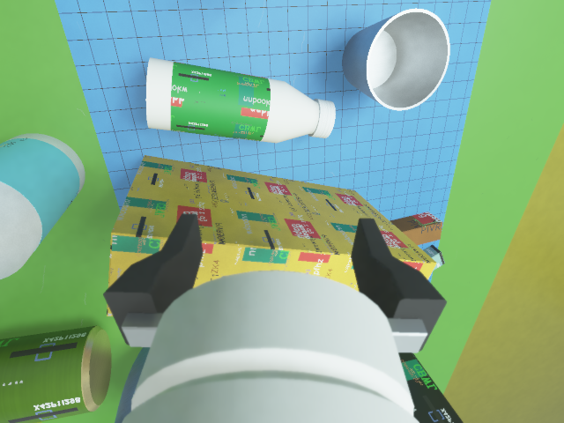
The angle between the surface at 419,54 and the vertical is 8°.
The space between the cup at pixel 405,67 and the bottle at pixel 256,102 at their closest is 0.9 inches.
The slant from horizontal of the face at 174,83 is 30°.
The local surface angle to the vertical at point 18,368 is 29°.
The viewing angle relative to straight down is 30°.
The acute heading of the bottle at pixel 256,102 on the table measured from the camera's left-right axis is 10°.
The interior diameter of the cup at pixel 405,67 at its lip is 2.4 inches.
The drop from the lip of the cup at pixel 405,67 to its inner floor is 2.1 inches.
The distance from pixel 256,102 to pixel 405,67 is 5.3 inches.
